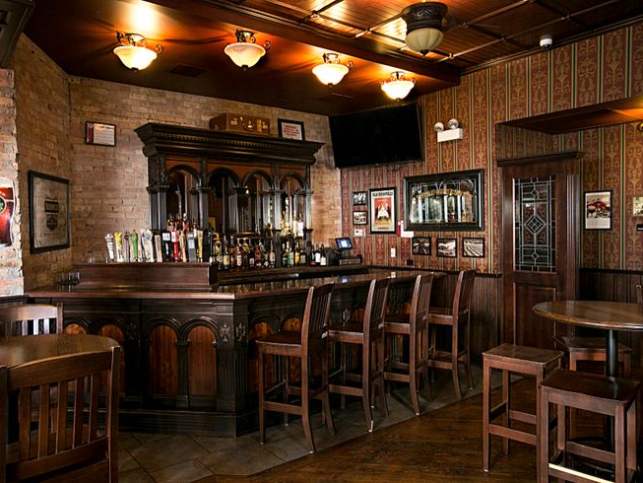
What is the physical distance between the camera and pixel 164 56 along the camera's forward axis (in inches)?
216

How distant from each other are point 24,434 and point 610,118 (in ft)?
22.1

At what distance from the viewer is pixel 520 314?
6097 mm

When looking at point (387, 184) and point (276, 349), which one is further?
point (387, 184)

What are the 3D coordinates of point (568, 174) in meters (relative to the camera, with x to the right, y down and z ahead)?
(2.65, -0.71, 5.55)

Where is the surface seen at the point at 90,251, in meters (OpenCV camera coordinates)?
(-2.81, 0.13, 6.26)

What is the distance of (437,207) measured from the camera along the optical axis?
6.99 m

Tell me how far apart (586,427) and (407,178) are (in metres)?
4.11

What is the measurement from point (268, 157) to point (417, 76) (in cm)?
230

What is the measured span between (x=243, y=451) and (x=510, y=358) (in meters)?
2.03

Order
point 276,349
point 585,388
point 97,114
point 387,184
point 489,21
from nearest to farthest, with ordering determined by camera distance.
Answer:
1. point 585,388
2. point 276,349
3. point 489,21
4. point 97,114
5. point 387,184

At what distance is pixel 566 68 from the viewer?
221 inches

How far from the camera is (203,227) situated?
670 cm

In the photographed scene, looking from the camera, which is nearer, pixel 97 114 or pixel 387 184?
pixel 97 114

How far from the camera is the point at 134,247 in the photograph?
4.77 metres

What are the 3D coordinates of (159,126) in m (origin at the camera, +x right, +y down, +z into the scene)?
(-1.95, -1.38, 6.20)

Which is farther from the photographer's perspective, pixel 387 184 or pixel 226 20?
pixel 387 184

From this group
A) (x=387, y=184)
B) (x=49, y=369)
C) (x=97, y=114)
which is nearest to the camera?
(x=49, y=369)

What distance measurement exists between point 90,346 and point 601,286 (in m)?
6.34

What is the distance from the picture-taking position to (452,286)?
6766mm

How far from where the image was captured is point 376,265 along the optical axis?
7887 mm

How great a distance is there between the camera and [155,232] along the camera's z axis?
21.4ft

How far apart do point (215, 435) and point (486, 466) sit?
81.4 inches
